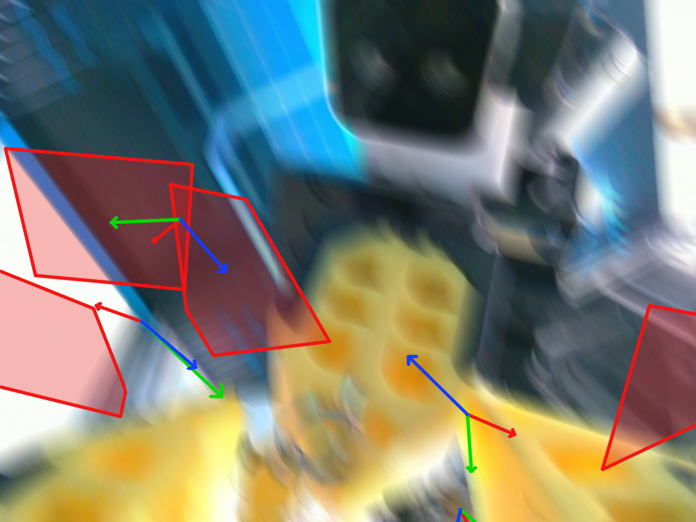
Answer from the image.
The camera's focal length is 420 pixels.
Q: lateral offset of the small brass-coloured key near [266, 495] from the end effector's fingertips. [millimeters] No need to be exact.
Left 16mm.
